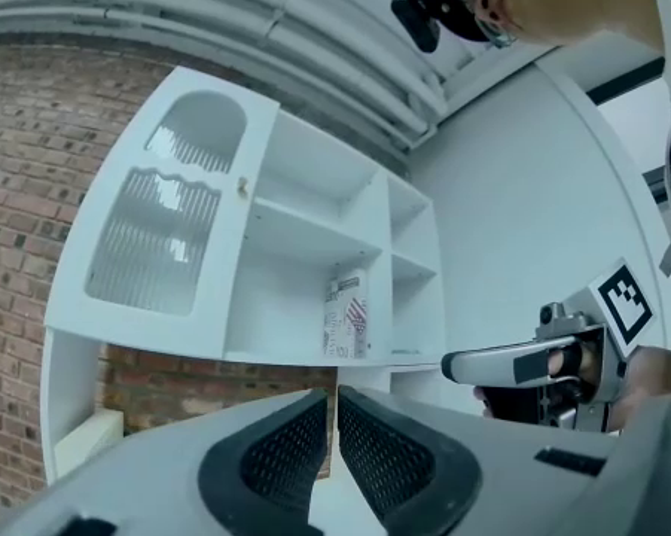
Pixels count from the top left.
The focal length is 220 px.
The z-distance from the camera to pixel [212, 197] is 384 mm.
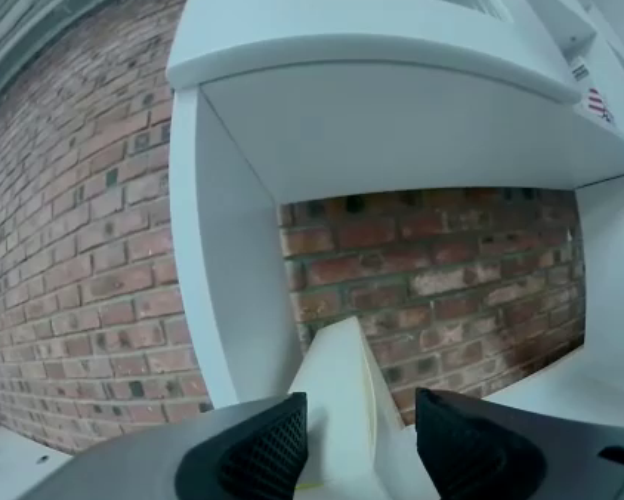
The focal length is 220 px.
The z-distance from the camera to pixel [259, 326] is 161 mm.
